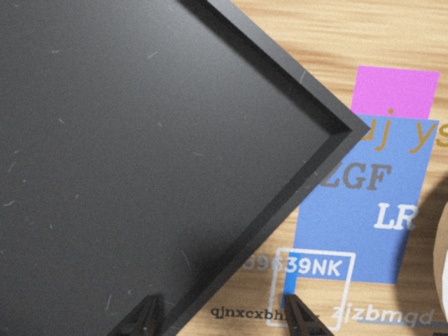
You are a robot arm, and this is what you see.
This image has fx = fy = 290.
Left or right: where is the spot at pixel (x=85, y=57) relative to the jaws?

Left

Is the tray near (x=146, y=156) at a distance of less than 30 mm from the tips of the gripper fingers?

Nope

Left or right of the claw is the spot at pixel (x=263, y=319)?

Right

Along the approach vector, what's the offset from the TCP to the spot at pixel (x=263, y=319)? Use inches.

0.6 in

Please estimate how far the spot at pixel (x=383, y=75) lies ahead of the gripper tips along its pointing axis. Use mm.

14 mm

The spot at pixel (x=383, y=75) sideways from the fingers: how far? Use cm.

6.7 cm to the right

